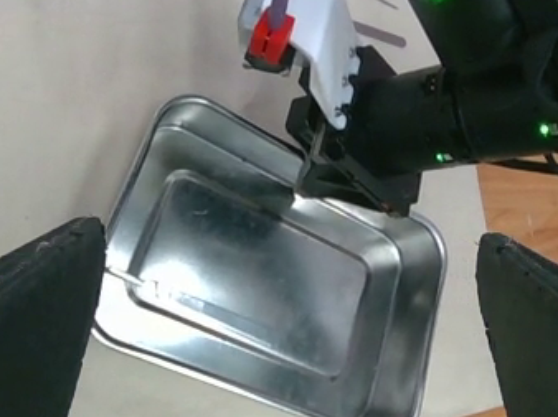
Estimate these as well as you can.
Q: What is the Euclidean distance from the gripper fingertips to the shiny steel tray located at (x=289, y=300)? Use a full sentence.
A: Distance from the claw tips to the shiny steel tray is estimated at 30.7 centimetres.
